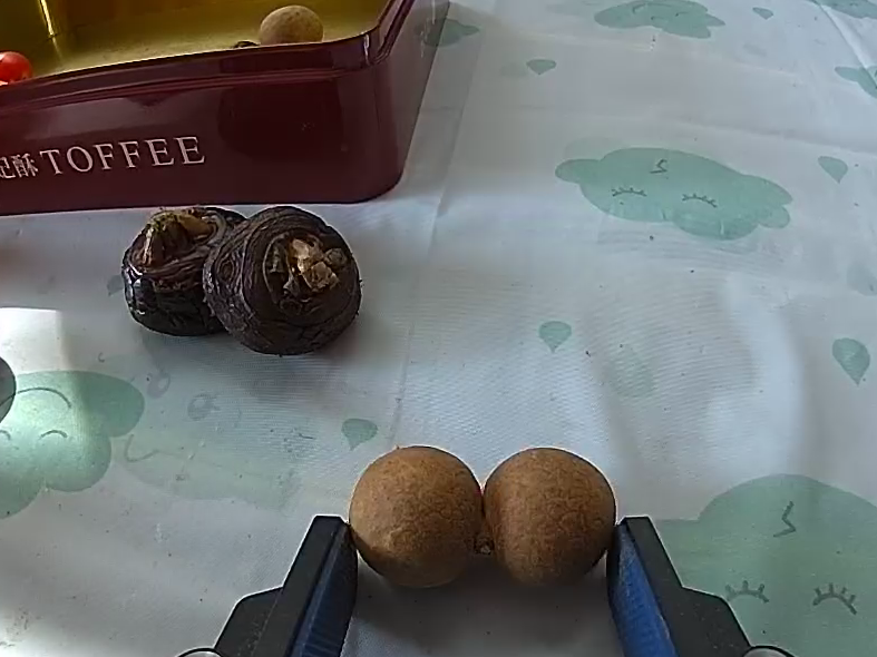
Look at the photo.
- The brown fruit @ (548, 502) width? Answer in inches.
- 0.9 in
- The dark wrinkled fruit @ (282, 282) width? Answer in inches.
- 1.3 in
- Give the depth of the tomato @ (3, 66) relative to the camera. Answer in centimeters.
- 23.5 cm
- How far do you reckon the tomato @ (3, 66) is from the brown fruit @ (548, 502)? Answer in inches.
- 11.9 in
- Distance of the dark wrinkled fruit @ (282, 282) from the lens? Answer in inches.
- 5.7 in
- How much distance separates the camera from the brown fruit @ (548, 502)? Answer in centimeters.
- 11.1 cm
